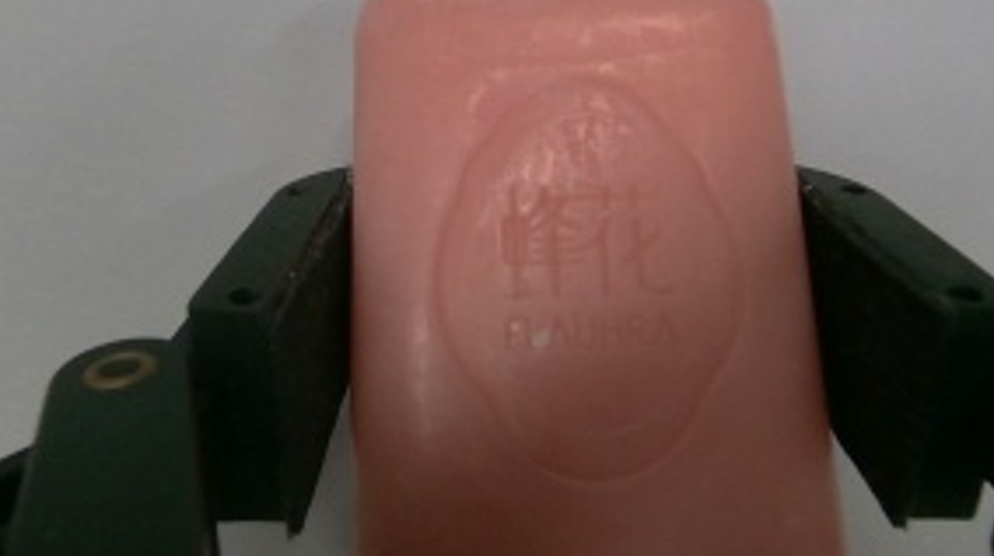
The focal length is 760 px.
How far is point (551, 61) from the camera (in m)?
0.077
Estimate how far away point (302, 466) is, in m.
0.073
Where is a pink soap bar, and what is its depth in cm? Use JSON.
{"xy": [589, 396], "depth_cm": 7.0}
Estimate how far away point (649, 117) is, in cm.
7.5
